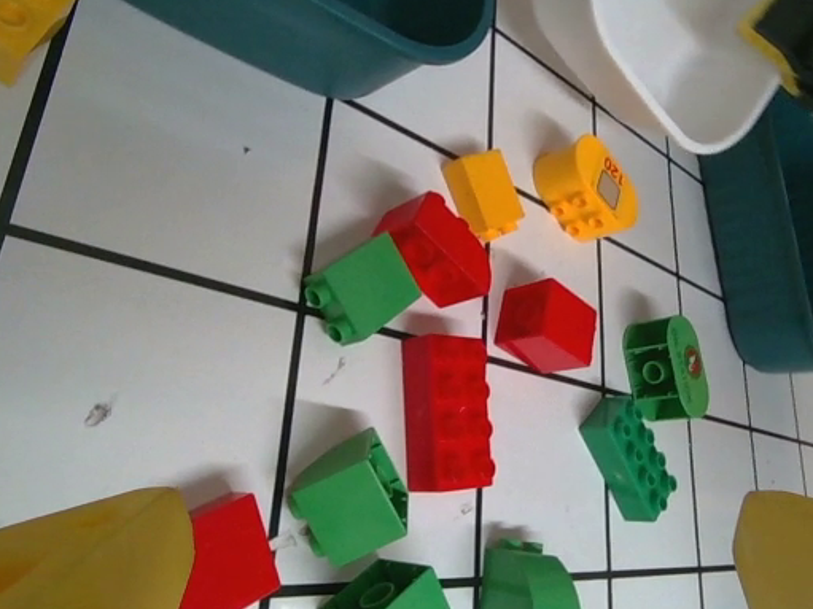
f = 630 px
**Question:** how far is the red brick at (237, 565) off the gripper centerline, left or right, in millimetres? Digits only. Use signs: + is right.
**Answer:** -68

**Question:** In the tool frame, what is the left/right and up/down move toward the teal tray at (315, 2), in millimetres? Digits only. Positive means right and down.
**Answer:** (-45, -66)

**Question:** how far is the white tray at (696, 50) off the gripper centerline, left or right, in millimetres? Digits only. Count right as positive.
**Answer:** 151

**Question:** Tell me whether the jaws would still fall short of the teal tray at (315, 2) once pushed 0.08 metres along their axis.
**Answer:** yes

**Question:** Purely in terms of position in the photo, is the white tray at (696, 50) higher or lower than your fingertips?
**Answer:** higher

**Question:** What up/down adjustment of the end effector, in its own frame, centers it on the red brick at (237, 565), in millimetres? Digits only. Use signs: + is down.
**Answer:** 88

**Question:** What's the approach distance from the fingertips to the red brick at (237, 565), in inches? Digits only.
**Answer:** 2.6

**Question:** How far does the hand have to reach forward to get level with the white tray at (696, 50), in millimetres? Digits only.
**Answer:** 358

